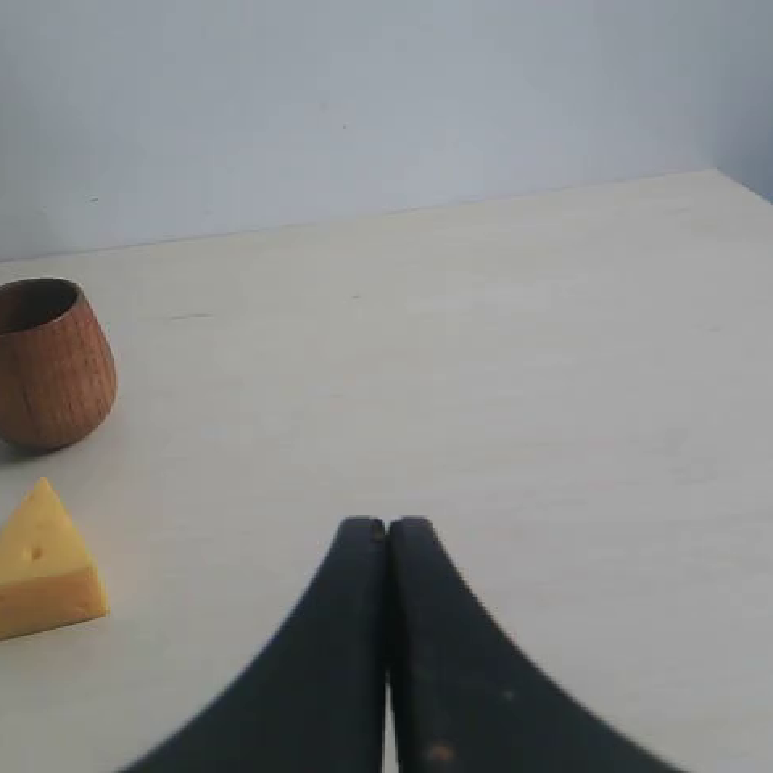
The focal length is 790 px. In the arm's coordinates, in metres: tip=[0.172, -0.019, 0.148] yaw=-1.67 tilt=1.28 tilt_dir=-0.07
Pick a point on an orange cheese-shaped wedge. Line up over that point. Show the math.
Orange cheese-shaped wedge: at (36, 564)
Spot straight below the gripper: below the image
Offset right in the image ≈ -0.141 m
Offset up in the image ≈ 0.122 m
Image right, in the arm's axes = (cos(yaw), sin(yaw)) = (cos(-1.67), sin(-1.67)) = (-0.099, -0.995)
Image up, in the arm's axes = (-sin(yaw), cos(yaw)) = (0.995, -0.099)
Move = offset right × image right + offset up × image up = -0.141 × (-0.099, -0.995) + 0.122 × (0.995, -0.099) = (0.135, 0.128) m
Target = tip + move = (0.172, -0.019) + (0.135, 0.128) = (0.307, 0.109) m
Length of the move = √(0.135² + 0.128²) = 0.186 m
Lined up to begin with (within 0.02 m)? 0.186 ≥ 0.02, so no
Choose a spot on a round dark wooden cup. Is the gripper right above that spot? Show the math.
Round dark wooden cup: at (36, 363)
Spot straight below the gripper: below the image
Offset right in the image ≈ -0.174 m
Offset up in the image ≈ 0.230 m
Image right, in the arm's axes = (cos(yaw), sin(yaw)) = (cos(-1.67), sin(-1.67)) = (-0.099, -0.995)
Image up, in the arm's axes = (-sin(yaw), cos(yaw)) = (0.995, -0.099)
Move = offset right × image right + offset up × image up = -0.174 × (-0.099, -0.995) + 0.230 × (0.995, -0.099) = (0.246, 0.150) m
Target = tip + move = (0.172, -0.019) + (0.246, 0.150) = (0.418, 0.131) m
Length of the move = √(0.246² + 0.150²) = 0.288 m
Lined up (within 0.02 m)? 0.288 ≥ 0.02, so no
